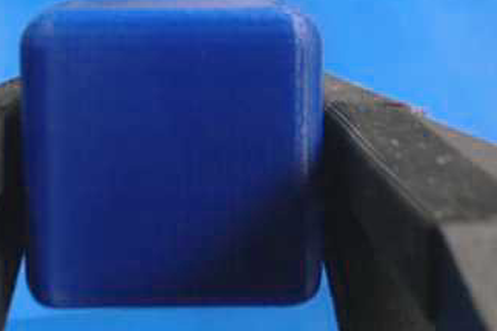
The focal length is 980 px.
How wide must the gripper open to fit around the block?
Options: 4.2 cm | 3.0 cm
4.2 cm
What is the distance between the camera and the block?
Options: 22.0 cm | 35.8 cm | 8.3 cm | 13.5 cm
13.5 cm
